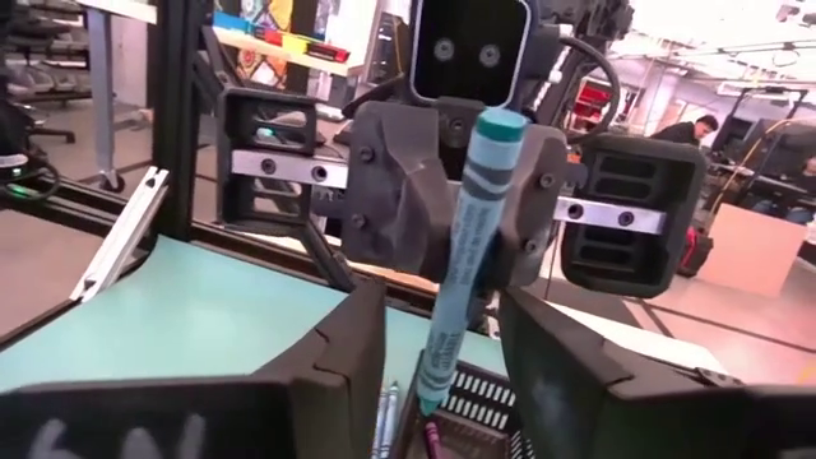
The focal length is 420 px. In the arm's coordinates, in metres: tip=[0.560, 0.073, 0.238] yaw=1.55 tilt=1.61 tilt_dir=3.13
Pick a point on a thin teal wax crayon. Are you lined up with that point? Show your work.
Thin teal wax crayon: at (462, 276)
Going straight down, the gripper lands at: (456, 302)
Gap right in the picture ≈ 0.002 m
Gap up in the picture ≈ 0.009 m
Picture right, in the arm's axes = (cos(yaw), sin(yaw)) = (cos(1.55), sin(1.55)) = (0.021, 1.000)
Picture up, in the arm's axes = (-sin(yaw), cos(yaw)) = (-1.000, 0.021)
Move = gap right × picture right + gap up × picture up = 0.002 × (0.021, 1.000) + 0.009 × (-1.000, 0.021) = (-0.009, 0.002) m
Target = tip + move = (0.560, 0.073) + (-0.009, 0.002) = (0.551, 0.075) m
Length of the move = √((-0.009)² + 0.002²) = 0.009 m
Lined up (within 0.02 m)? 0.009 < 0.02, so yes
